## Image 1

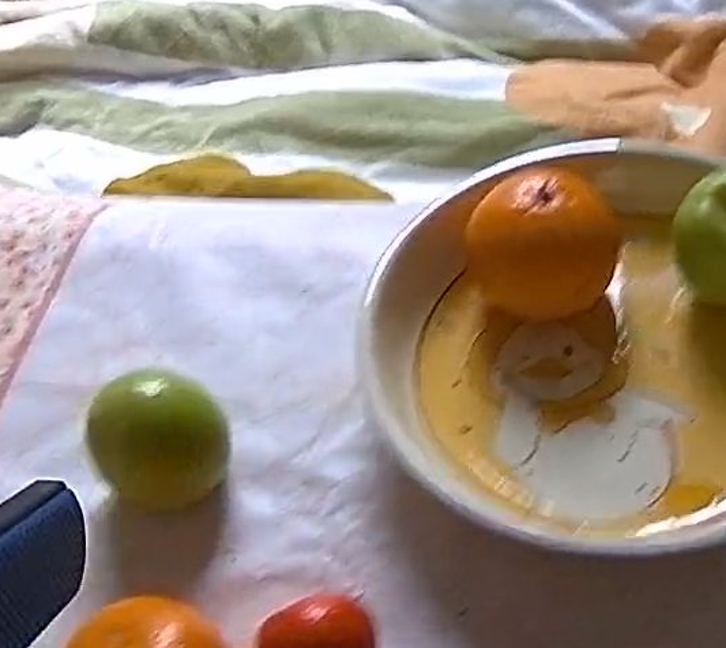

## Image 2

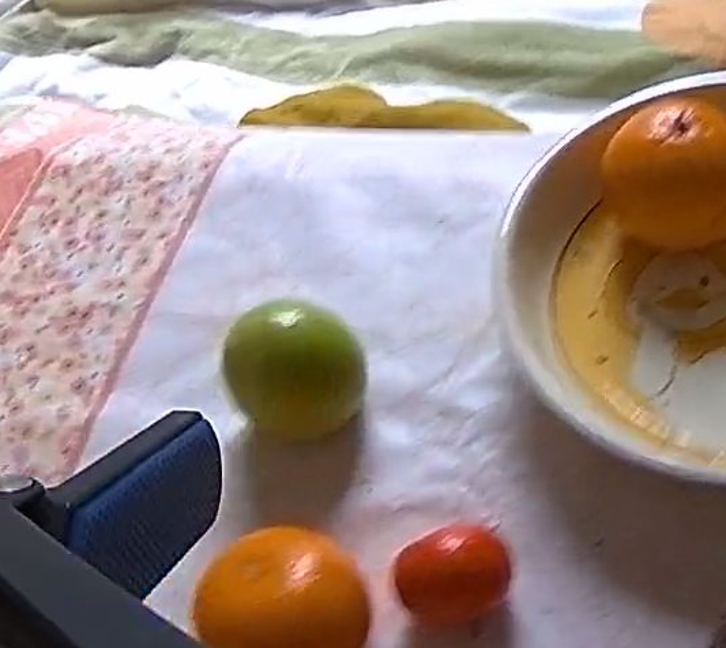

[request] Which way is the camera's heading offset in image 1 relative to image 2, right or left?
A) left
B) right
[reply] B
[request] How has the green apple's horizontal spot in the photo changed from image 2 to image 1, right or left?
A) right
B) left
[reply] B
